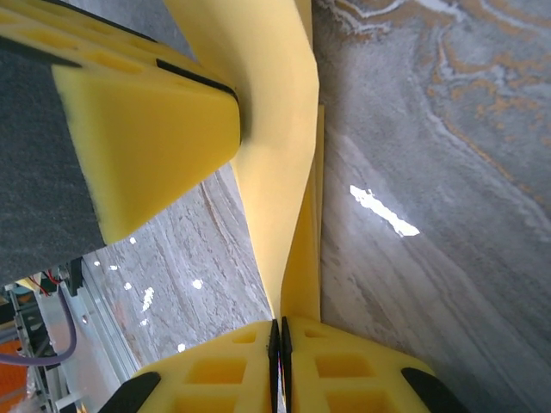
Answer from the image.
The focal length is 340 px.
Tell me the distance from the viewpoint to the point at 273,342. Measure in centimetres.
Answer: 8 cm
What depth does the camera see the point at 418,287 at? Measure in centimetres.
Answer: 7 cm
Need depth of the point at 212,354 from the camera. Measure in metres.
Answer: 0.07 m
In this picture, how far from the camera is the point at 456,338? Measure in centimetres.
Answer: 6 cm
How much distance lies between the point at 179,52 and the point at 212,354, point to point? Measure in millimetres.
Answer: 84 mm
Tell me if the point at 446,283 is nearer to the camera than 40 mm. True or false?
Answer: false
